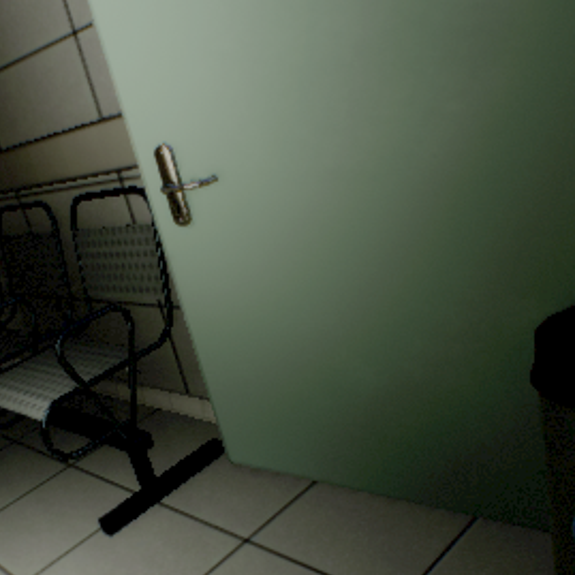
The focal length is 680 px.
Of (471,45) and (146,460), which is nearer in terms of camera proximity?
(471,45)

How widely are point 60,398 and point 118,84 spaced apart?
91cm

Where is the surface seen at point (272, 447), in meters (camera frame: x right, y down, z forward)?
(-0.05, 0.51, 2.12)

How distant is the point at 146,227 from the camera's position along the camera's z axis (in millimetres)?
2295

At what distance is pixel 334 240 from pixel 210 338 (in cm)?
58

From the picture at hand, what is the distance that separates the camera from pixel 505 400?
1610 millimetres

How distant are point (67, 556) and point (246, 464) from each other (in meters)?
0.66

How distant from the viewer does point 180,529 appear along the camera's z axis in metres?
2.01

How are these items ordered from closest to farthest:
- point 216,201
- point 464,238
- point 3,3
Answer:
point 464,238 < point 216,201 < point 3,3

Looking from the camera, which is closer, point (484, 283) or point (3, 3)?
point (484, 283)

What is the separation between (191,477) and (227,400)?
35 cm

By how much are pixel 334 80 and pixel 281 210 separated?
0.34m

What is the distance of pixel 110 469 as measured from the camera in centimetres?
247

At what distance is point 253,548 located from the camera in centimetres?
186

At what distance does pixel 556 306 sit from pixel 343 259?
48cm

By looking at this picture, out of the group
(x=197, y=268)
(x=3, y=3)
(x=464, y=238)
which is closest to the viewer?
(x=464, y=238)

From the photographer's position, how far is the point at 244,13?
1.62 m

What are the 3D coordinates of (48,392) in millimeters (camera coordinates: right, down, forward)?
(-771, 337, 2081)

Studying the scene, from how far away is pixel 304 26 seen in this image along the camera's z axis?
156 cm

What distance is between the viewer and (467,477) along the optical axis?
1746 millimetres

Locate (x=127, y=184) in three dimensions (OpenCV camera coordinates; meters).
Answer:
(-0.59, -0.35, 2.47)

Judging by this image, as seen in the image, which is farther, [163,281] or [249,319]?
[163,281]

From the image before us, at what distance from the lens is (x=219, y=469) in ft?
7.58
